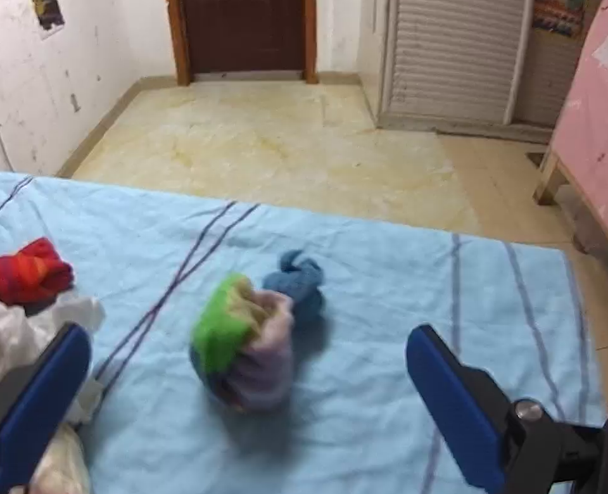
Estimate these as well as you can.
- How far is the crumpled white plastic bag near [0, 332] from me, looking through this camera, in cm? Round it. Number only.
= 12
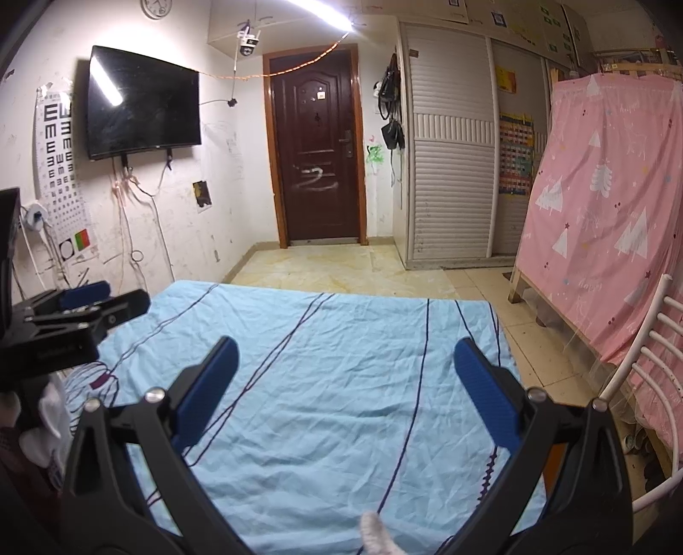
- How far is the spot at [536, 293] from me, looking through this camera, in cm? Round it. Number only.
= 136
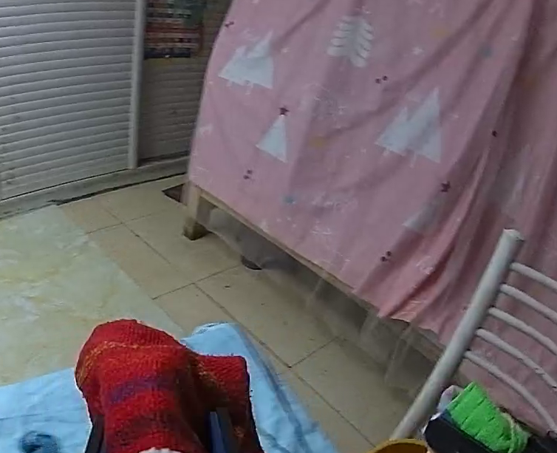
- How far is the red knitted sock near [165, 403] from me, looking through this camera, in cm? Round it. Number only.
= 9
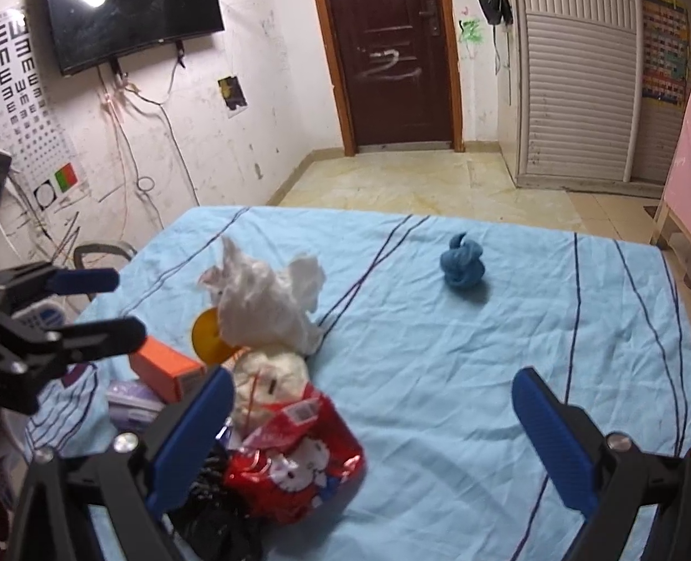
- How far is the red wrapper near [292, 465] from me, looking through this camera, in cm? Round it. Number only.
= 13
